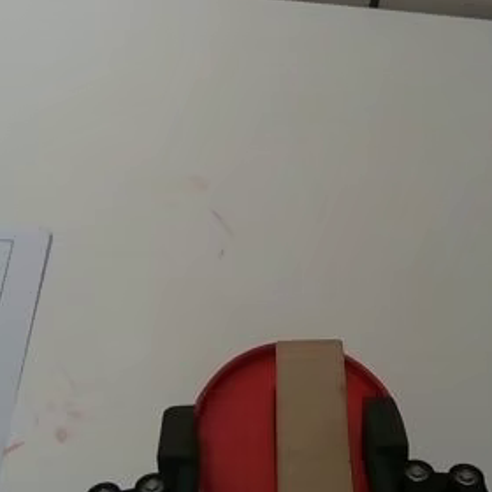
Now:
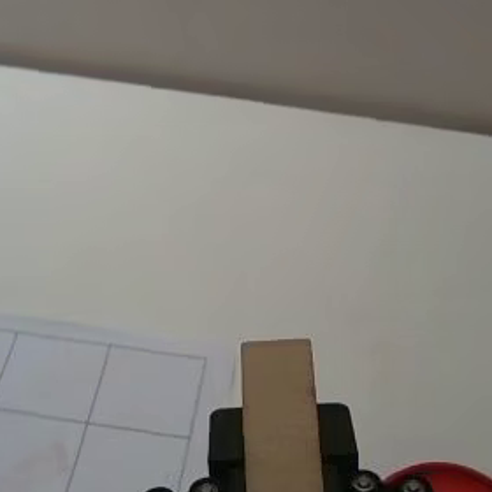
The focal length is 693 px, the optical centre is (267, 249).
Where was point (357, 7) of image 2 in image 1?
out of view
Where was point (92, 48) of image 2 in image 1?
out of view
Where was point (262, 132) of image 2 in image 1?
[82, 9]
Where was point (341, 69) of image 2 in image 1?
out of view
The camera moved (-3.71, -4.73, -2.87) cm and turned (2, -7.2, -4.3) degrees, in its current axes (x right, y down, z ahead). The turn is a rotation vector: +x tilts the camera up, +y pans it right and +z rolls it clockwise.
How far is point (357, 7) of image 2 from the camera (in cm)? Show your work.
Same point in image 1: out of view, so can't triangulate
Estimated depth ~ 36.0 cm
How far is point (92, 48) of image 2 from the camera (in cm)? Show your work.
Same point in image 1: out of view, so can't triangulate
Estimated depth ~ 40.4 cm
